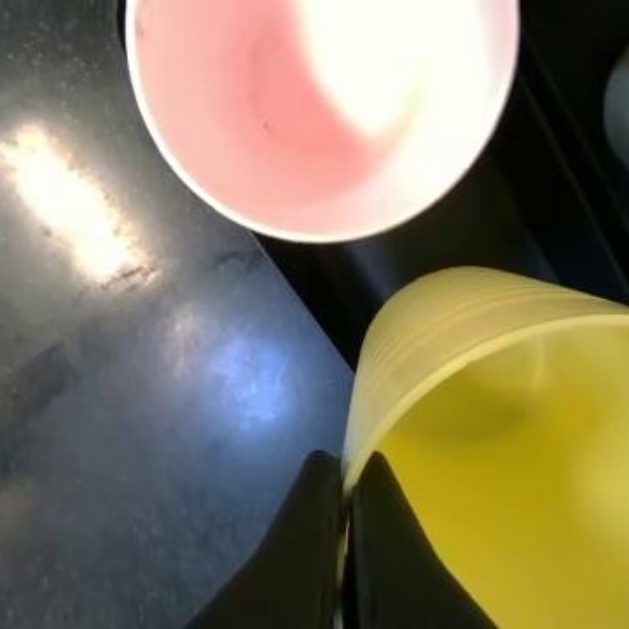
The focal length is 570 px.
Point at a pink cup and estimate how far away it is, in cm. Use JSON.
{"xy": [320, 102], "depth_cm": 18.0}
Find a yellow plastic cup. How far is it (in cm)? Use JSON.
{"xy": [603, 448], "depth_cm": 13.7}
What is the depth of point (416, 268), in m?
0.203
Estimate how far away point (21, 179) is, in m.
0.194
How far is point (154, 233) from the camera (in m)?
0.201
